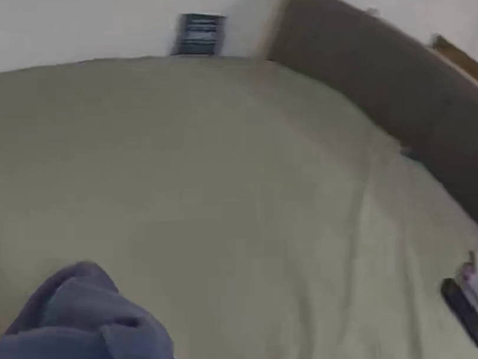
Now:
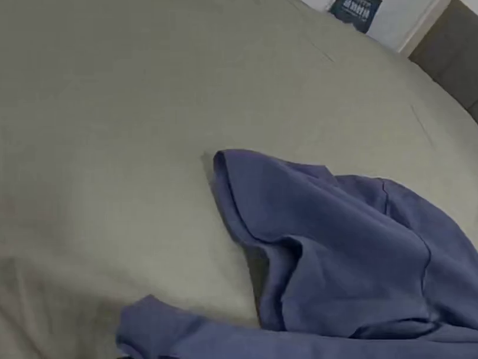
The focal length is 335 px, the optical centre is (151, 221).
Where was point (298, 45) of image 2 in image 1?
[135, 138]
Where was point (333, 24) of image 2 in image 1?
[177, 73]
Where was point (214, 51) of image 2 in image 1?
[50, 210]
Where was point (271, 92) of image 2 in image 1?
[106, 231]
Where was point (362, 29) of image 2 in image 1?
[213, 52]
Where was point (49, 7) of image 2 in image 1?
out of view
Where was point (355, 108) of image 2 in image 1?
[197, 187]
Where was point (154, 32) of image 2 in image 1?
out of view
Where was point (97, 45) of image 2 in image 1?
out of view
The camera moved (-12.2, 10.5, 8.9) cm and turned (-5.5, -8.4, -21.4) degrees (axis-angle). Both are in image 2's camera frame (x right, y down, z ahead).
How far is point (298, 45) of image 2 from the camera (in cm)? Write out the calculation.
Same point in image 1: (135, 138)
Lens distortion: too large to triangulate
Estimated depth: about 47.2 cm
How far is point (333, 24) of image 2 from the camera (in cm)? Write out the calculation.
Same point in image 1: (177, 73)
Lens distortion: too large to triangulate
Estimated depth: about 66.8 cm
